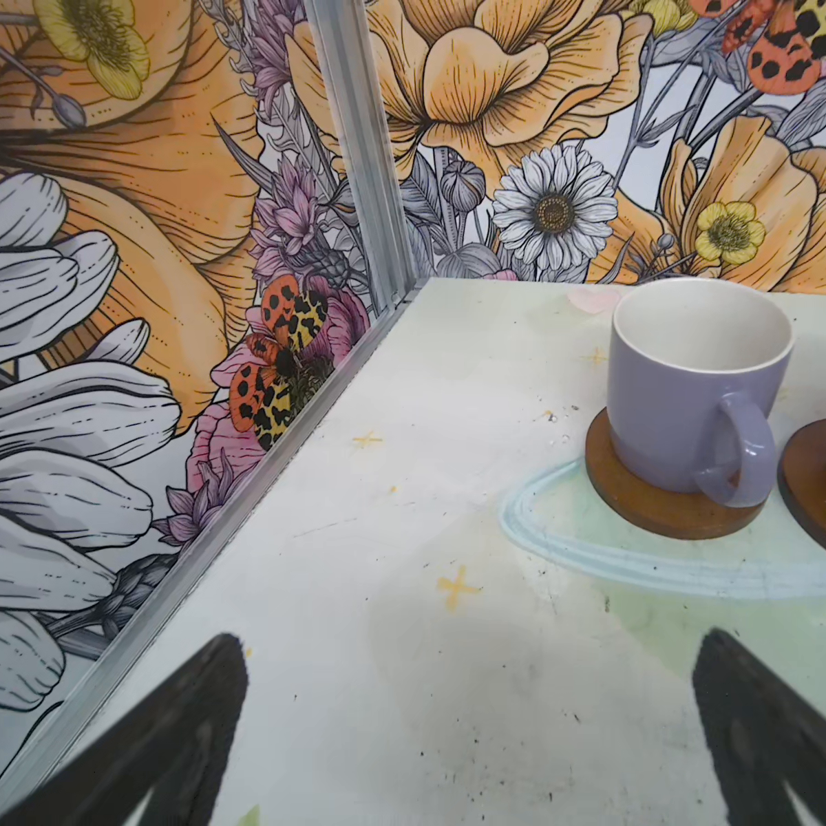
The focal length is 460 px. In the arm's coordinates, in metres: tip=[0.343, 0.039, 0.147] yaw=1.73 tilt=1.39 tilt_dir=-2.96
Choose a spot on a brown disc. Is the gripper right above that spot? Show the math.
Brown disc: at (635, 511)
Spot straight below the gripper: below the picture
Error right in the picture ≈ 0.082 m
Error up in the picture ≈ 0.129 m
Picture right, in the arm's axes = (cos(yaw), sin(yaw)) = (cos(1.73), sin(1.73)) = (-0.159, 0.987)
Picture up, in the arm's axes = (-sin(yaw), cos(yaw)) = (-0.987, -0.159)
Move = error right × picture right + error up × picture up = 0.082 × (-0.159, 0.987) + 0.129 × (-0.987, -0.159) = (-0.140, 0.060) m
Target = tip + move = (0.343, 0.039) + (-0.140, 0.060) = (0.203, 0.099) m
Length of the move = √((-0.140)² + 0.060²) = 0.152 m
Lined up (within 0.02 m)? 0.152 ≥ 0.02, so no
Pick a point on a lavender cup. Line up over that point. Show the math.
Lavender cup: at (685, 400)
Spot straight below the gripper: below the picture
Error right in the picture ≈ 0.099 m
Error up in the picture ≈ 0.130 m
Picture right, in the arm's axes = (cos(yaw), sin(yaw)) = (cos(1.73), sin(1.73)) = (-0.159, 0.987)
Picture up, in the arm's axes = (-sin(yaw), cos(yaw)) = (-0.987, -0.159)
Move = error right × picture right + error up × picture up = 0.099 × (-0.159, 0.987) + 0.130 × (-0.987, -0.159) = (-0.144, 0.077) m
Target = tip + move = (0.343, 0.039) + (-0.144, 0.077) = (0.199, 0.116) m
Length of the move = √((-0.144)² + 0.077²) = 0.163 m
Lined up already (within 0.02 m)? 0.163 ≥ 0.02, so no
